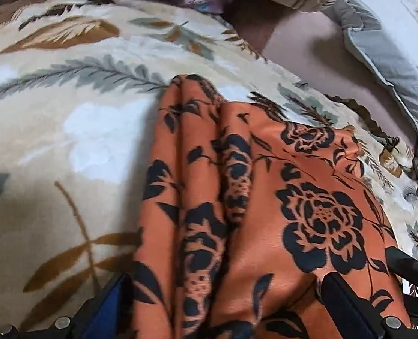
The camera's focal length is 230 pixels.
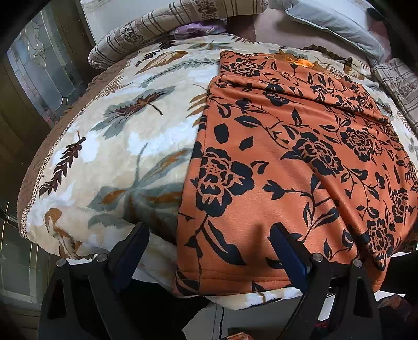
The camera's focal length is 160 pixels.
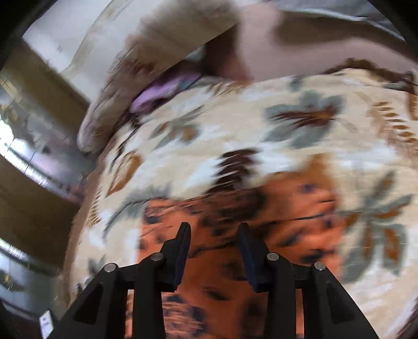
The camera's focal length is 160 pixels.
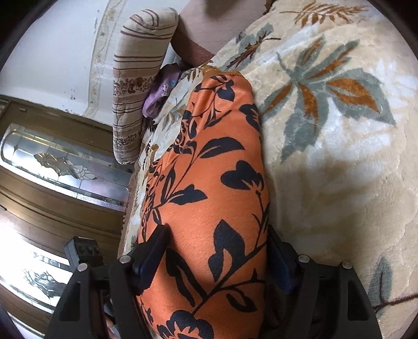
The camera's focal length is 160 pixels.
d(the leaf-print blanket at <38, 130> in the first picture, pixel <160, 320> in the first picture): 152 millimetres.
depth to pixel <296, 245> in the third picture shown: 130 millimetres.
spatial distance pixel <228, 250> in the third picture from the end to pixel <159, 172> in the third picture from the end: 102 millimetres.
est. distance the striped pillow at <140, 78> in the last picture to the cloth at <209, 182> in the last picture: 451 millimetres.
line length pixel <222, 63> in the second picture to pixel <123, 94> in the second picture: 232 millimetres.
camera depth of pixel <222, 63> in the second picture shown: 273 millimetres.
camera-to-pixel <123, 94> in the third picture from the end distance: 295 millimetres.
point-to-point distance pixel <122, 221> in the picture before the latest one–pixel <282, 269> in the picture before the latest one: 314 millimetres.
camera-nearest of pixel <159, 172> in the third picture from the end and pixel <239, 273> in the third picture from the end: Pixel <239, 273> in the third picture from the end.
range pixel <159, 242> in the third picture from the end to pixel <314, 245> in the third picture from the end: 140 millimetres.
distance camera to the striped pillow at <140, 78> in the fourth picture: 361 millimetres.
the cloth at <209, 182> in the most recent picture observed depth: 103 millimetres.
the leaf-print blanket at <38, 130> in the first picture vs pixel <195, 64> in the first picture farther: Pixel <195, 64> in the first picture.
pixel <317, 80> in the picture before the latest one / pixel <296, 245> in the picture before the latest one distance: 306 millimetres.
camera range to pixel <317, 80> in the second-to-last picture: 217 millimetres.
